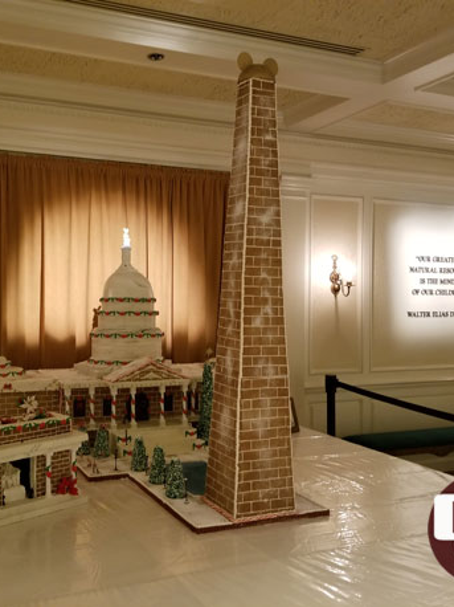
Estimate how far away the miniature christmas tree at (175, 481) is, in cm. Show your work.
Opposite edges: (175, 458), (175, 499)
Real size ~ 20.1 cm
Apparent size = 499 - 458 = 41 px
Focal length ~ 630 px
Depth = focal length * real size / apparent size = 630 * 20.1 / 41 = 308.9 cm
